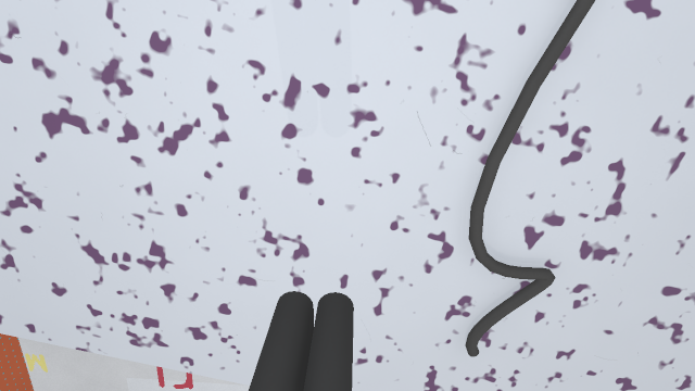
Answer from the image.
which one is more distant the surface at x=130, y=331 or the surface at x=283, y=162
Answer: the surface at x=130, y=331
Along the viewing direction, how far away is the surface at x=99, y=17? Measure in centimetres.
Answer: roughly 12.0 cm
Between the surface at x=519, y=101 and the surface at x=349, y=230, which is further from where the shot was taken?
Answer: the surface at x=349, y=230
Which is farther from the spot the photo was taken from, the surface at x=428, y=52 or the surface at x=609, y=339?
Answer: the surface at x=609, y=339
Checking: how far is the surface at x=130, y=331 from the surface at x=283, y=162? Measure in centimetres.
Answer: roughly 10.8 cm
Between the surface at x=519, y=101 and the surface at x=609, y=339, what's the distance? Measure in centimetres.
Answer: roughly 11.7 cm
